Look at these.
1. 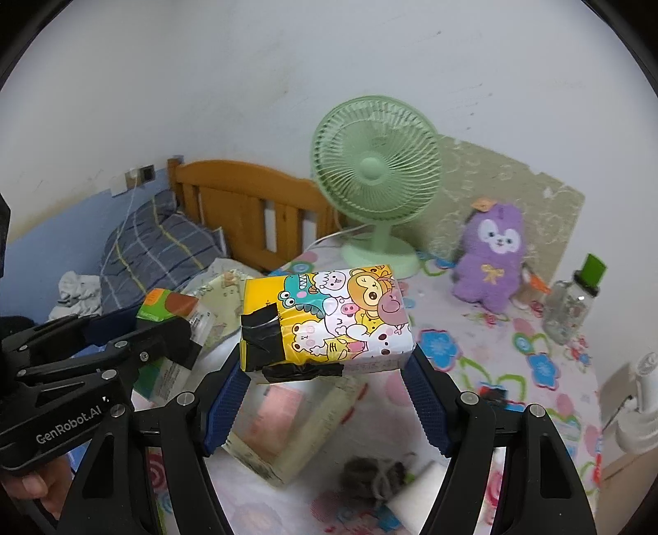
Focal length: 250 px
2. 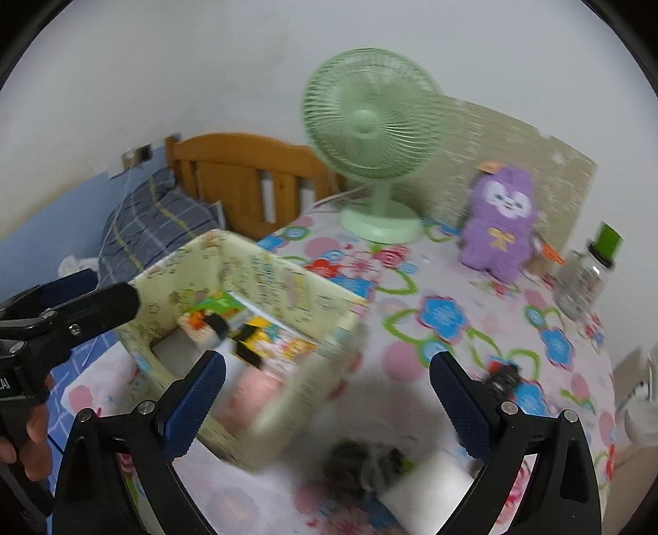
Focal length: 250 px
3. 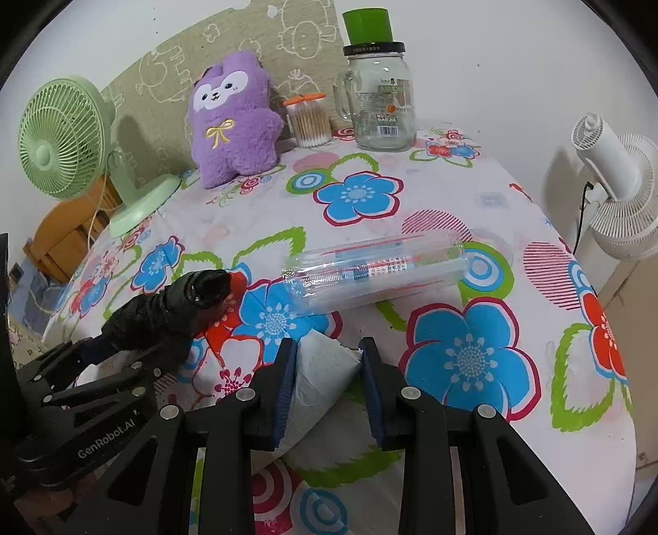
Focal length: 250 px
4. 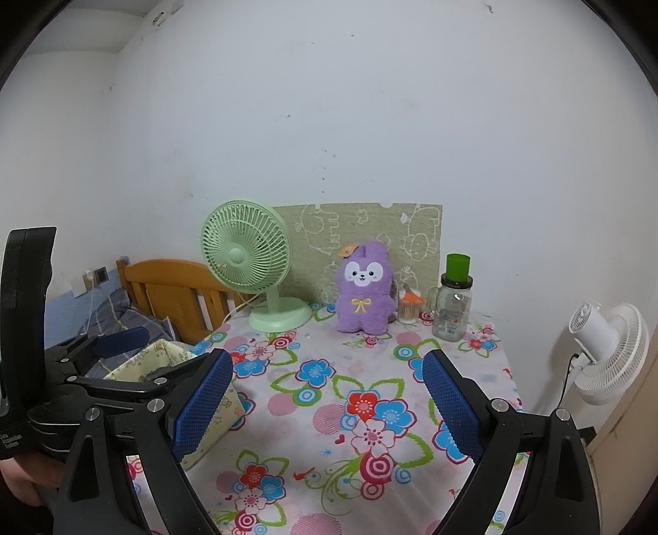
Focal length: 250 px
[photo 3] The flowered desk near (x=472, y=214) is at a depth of 17.8 centimeters.
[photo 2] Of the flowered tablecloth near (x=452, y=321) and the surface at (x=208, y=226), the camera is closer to the flowered tablecloth near (x=452, y=321).
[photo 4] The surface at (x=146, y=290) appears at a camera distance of 107.6 centimeters.
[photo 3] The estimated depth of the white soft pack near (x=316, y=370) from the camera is 10.6 centimeters.
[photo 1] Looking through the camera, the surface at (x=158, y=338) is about 11.2 centimeters away.
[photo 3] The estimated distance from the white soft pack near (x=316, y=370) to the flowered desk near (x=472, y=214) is 17.1 centimeters.
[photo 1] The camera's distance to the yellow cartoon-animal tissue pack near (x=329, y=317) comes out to 10.7 centimeters.
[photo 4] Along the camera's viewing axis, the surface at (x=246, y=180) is 68.9 centimeters out.
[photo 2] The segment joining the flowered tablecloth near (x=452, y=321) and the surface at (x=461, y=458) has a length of 18.3 centimeters.
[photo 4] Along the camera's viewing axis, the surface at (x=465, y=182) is 50.8 centimeters out.
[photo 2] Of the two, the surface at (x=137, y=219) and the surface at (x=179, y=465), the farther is the surface at (x=137, y=219).
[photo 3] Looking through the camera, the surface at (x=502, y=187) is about 19.6 centimeters away.
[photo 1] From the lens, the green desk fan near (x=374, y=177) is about 34.2 centimeters away.
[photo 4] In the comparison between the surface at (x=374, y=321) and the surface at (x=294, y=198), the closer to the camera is the surface at (x=374, y=321).
